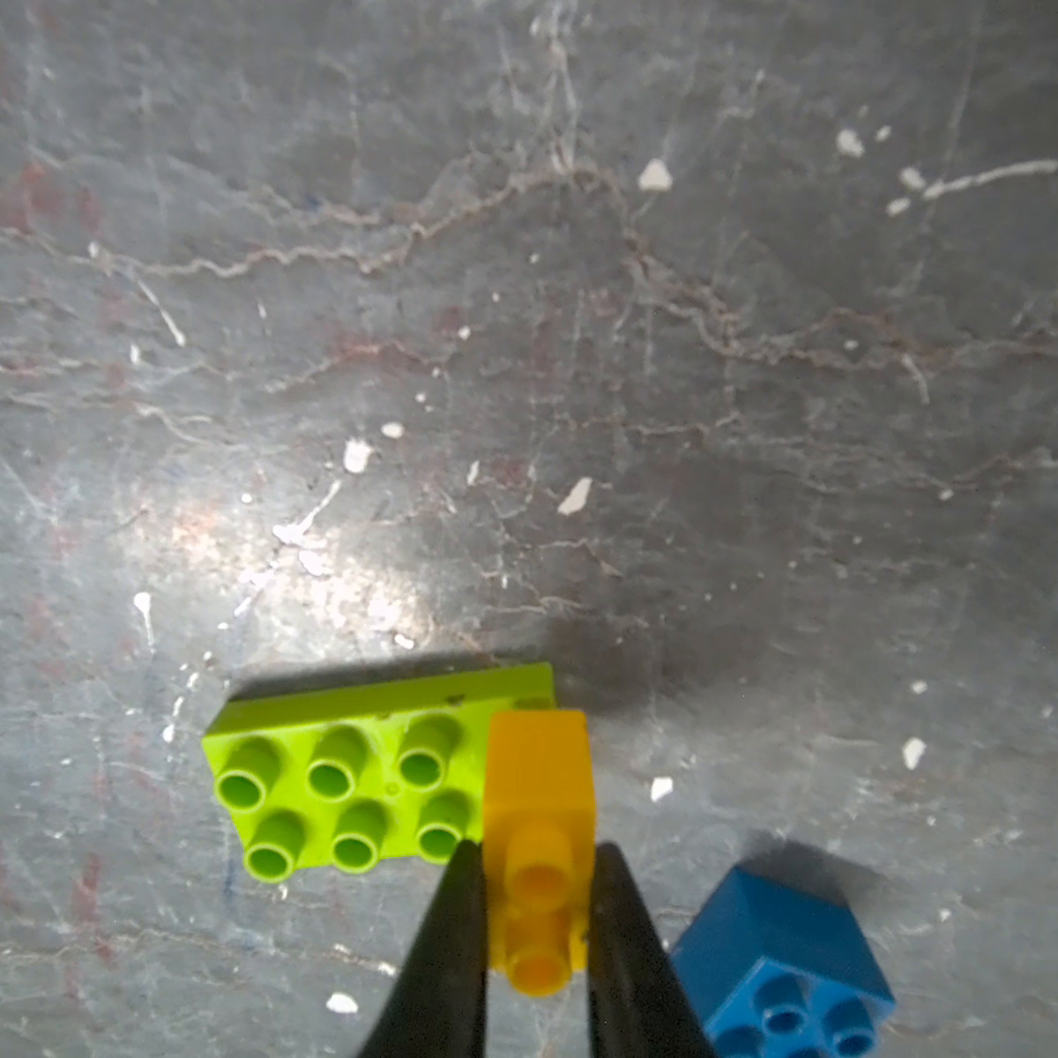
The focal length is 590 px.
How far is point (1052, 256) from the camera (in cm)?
8.7
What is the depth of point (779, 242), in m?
0.09
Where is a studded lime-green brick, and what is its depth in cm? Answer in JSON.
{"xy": [345, 773], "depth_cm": 10.3}
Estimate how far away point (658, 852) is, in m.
0.13
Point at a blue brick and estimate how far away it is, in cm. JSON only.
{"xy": [780, 975], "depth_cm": 11.5}
